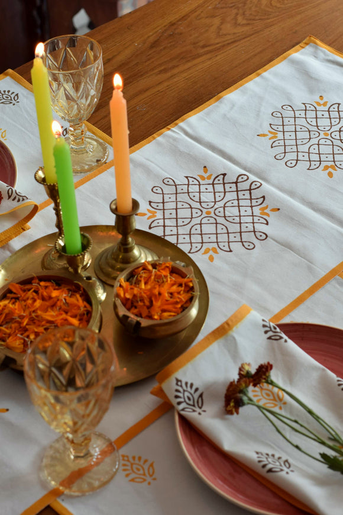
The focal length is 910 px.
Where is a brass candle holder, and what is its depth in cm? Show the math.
Pixel: (53, 195)
Edges: (42, 166), (55, 268)
Size in the image = sqrt((55 - 42)^2 + (268 - 166)^2) = 103 px
True size: about 11.4 cm
Depth = focal length * true size / size in the image = 910 * 11.4 / 103 = 100.7 cm
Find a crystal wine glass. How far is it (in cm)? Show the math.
Pixel: (73, 405)
Edges: (65, 326), (83, 493)
Size in the image = sqrt((83 - 65)^2 + (493 - 326)^2) = 168 px
True size: about 15.3 cm
Depth = focal length * true size / size in the image = 910 * 15.3 / 168 = 82.9 cm
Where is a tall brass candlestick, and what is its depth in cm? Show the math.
Pixel: (122, 247)
Edges: (110, 283), (136, 200)
Size in the image = sqrt((136 - 110)^2 + (283 - 200)^2) = 87 px
True size: about 9.5 cm
Depth = focal length * true size / size in the image = 910 * 9.5 / 87 = 99.4 cm
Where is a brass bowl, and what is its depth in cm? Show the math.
Pixel: (157, 325)
Edges: (119, 321), (198, 291)
Size in the image = sqrt((198 - 119)^2 + (321 - 291)^2) = 85 px
True size: about 8.4 cm
Depth = focal length * true size / size in the image = 910 * 8.4 / 85 = 89.9 cm
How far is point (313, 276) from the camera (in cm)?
104.7
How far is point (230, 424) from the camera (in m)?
0.873
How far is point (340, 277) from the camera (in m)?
1.046
